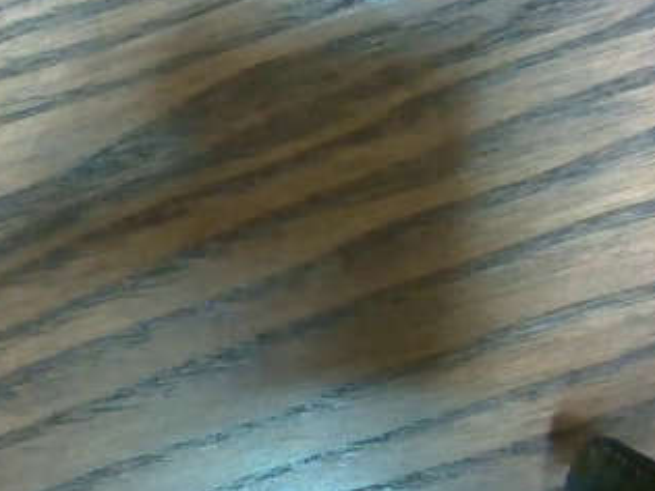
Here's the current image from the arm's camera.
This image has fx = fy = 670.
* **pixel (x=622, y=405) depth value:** 10.8 cm
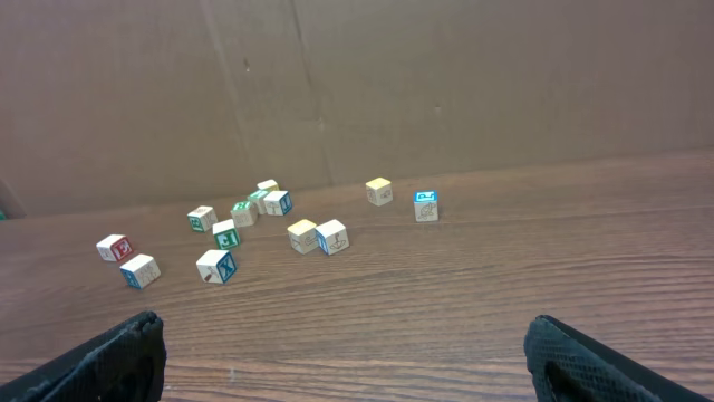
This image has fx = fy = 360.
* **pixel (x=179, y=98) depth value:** 63.7 cm
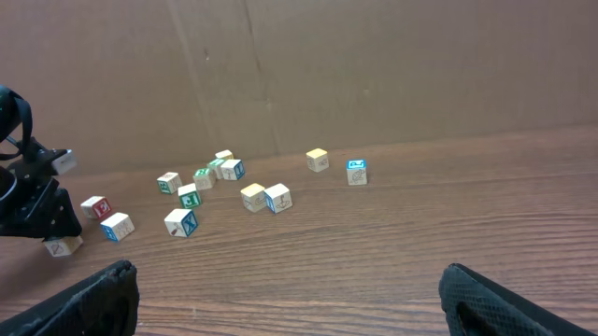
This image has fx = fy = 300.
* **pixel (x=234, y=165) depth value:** 57.1 cm
